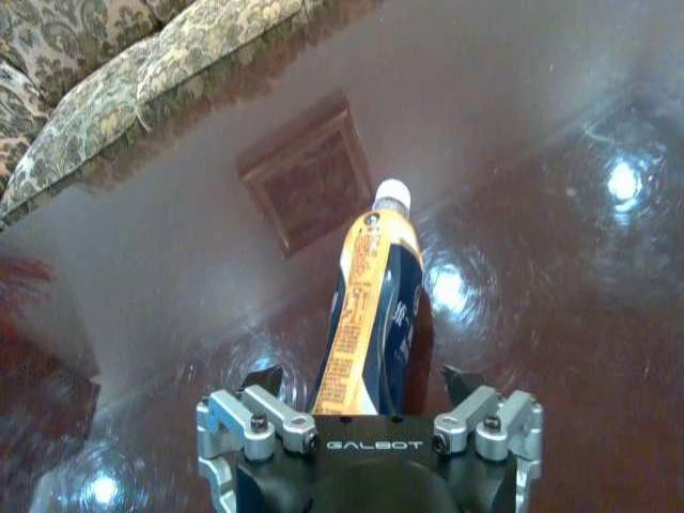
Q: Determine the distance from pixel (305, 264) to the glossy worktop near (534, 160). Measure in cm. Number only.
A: 23.5
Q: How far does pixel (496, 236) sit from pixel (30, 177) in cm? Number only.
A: 133.1
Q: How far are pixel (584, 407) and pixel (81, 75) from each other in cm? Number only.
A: 181.8
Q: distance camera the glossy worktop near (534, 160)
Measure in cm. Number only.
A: 32.4
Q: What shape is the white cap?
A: It is a short, round cylinder.
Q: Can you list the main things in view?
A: Bottle, robot gripper, shiny brown surface, patterned upholstery
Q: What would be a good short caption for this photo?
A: Gripper reaching for a bottle
